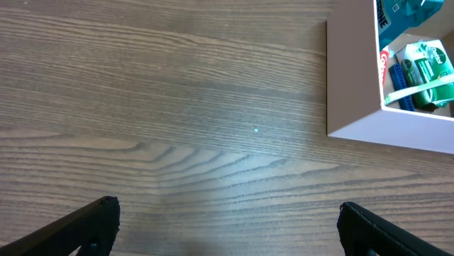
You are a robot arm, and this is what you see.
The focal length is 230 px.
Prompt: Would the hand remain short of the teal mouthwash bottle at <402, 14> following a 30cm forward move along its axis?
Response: no

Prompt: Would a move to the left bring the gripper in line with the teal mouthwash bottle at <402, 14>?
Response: no

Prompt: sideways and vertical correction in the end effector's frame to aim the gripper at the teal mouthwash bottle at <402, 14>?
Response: right by 17.0cm, up by 7.4cm

